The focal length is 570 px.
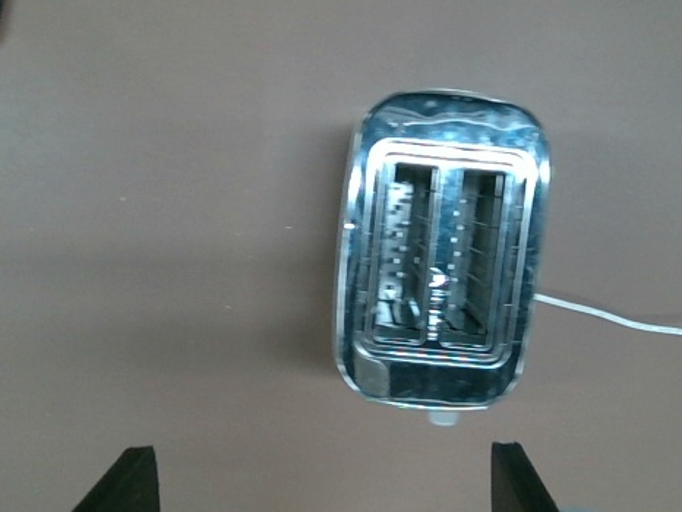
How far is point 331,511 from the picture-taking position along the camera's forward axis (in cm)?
64.7

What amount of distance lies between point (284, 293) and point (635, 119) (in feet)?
1.381

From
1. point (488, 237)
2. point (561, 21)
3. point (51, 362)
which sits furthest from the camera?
point (51, 362)

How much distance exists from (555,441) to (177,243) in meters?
0.473

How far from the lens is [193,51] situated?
59.6 centimetres

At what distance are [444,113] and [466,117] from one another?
0.055ft

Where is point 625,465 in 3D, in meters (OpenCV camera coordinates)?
(0.323, 0.239, 0.630)

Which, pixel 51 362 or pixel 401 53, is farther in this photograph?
pixel 51 362

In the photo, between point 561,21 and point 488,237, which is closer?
point 488,237

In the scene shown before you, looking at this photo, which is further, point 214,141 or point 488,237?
point 214,141

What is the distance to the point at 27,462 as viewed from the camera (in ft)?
2.133

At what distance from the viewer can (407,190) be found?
21.15 inches

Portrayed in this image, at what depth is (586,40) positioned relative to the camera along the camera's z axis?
1.907 feet

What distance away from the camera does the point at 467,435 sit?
632mm

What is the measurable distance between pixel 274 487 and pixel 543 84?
1.753 ft

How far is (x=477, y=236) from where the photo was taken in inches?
20.22

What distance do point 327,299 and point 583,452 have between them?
0.338 meters

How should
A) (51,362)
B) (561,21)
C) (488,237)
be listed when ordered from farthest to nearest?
1. (51,362)
2. (561,21)
3. (488,237)

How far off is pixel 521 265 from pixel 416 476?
322 millimetres

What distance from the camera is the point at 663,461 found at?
628 millimetres

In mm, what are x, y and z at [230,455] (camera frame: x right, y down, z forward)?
(-124, 225, 643)

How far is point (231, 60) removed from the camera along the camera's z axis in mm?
596

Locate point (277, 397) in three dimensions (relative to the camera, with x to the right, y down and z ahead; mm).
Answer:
(-70, 157, 634)
